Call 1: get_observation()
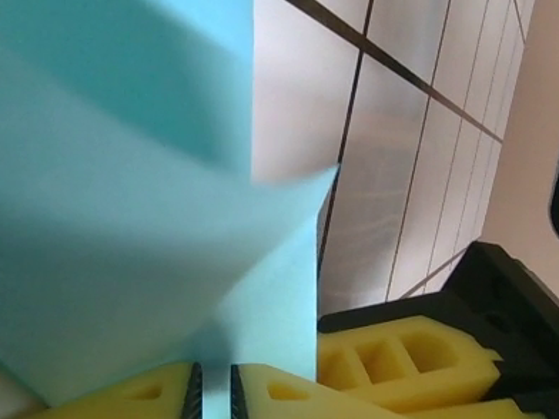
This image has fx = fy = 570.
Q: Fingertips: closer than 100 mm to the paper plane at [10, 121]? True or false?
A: True.
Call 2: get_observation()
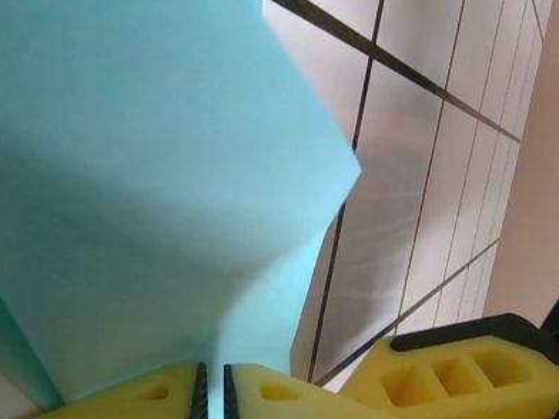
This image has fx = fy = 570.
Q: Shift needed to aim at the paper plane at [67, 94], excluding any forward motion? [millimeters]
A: Left: 19 mm / up: 51 mm.
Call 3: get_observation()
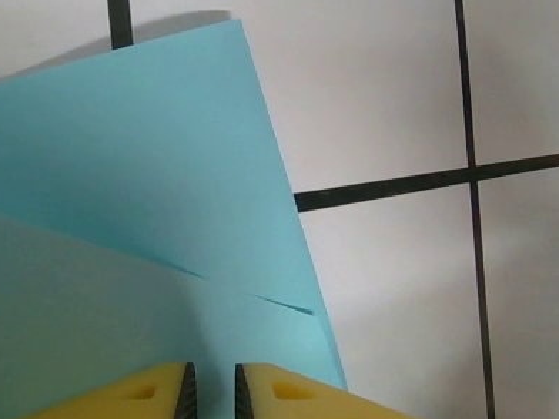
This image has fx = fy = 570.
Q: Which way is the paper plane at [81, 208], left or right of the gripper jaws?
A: Left.
